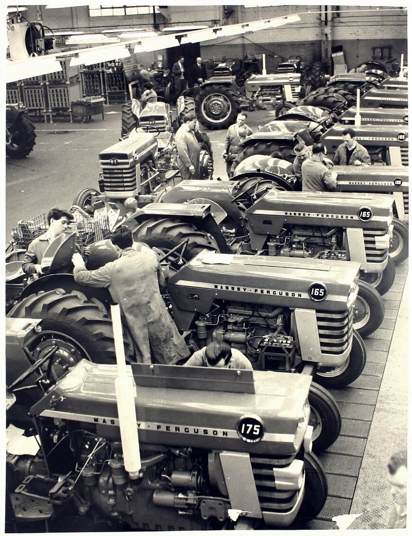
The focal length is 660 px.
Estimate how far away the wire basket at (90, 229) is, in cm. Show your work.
Edge pixels: (70, 225), (109, 225)
Physical size ≈ 33.7 cm
Size in pixels = 109 - 70 = 39 px
Distance from the camera = focal length × physical size / size in pixels = 660 × 33.7 / 39 = 570.3 cm
